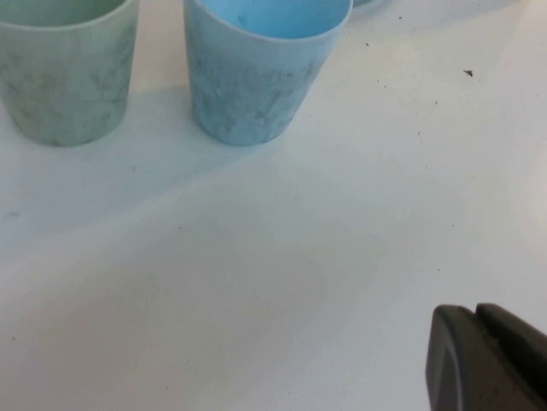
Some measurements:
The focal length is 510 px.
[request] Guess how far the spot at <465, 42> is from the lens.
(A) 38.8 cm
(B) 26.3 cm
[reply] (A) 38.8 cm
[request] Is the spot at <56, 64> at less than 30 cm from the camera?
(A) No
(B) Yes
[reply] (B) Yes
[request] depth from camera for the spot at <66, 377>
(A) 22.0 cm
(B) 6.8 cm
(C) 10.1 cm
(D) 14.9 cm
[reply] (A) 22.0 cm
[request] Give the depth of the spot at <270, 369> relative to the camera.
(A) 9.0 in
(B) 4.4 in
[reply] (A) 9.0 in
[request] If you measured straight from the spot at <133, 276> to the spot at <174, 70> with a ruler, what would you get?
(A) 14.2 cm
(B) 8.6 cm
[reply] (A) 14.2 cm
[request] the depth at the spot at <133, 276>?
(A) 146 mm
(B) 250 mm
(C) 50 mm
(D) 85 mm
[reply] (B) 250 mm
